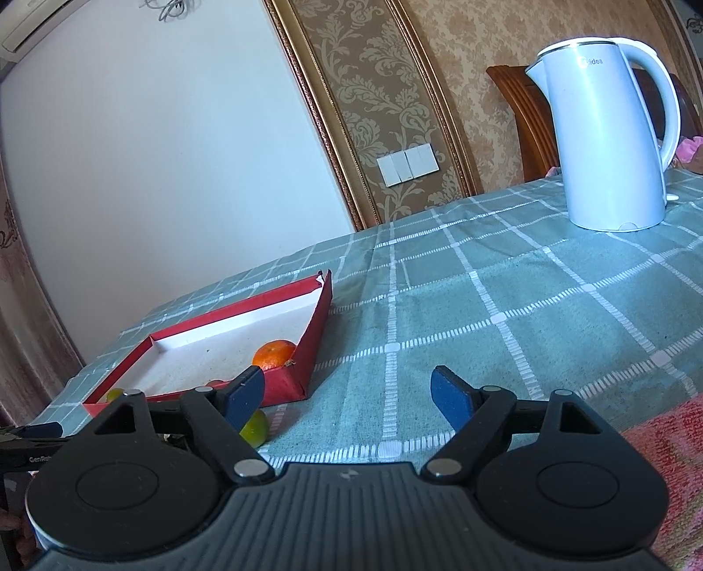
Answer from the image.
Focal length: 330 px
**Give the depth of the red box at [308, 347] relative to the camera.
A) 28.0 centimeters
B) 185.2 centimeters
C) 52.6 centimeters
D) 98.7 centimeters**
A) 28.0 centimeters

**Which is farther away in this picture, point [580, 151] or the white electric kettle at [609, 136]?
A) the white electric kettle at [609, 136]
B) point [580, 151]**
B) point [580, 151]

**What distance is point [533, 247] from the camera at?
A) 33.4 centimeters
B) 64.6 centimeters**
A) 33.4 centimeters

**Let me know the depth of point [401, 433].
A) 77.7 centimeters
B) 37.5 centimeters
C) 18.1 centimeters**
C) 18.1 centimeters

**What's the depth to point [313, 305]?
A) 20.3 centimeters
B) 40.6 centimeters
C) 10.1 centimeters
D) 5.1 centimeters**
B) 40.6 centimeters

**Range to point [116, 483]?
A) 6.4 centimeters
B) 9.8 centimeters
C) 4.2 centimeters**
C) 4.2 centimeters

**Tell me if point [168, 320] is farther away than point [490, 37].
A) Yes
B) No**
B) No

